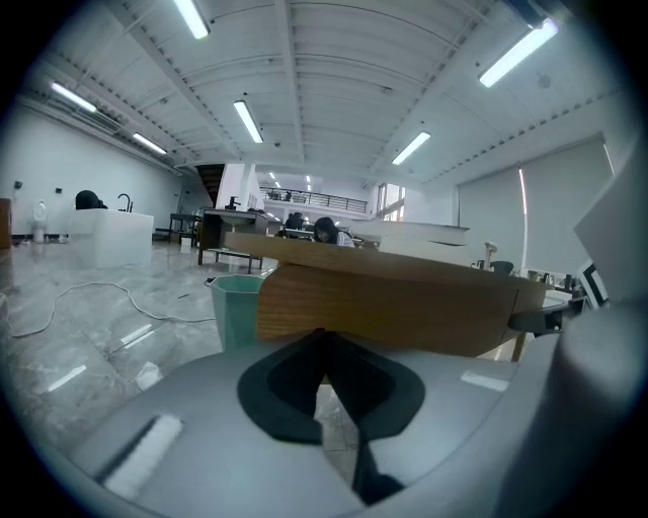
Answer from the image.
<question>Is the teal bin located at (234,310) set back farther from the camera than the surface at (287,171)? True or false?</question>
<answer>false</answer>
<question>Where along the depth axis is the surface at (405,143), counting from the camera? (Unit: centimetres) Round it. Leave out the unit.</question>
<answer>262</answer>
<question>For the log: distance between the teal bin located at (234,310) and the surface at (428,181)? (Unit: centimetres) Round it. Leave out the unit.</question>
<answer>561</answer>
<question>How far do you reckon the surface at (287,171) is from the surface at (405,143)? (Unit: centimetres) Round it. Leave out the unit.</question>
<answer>357</answer>
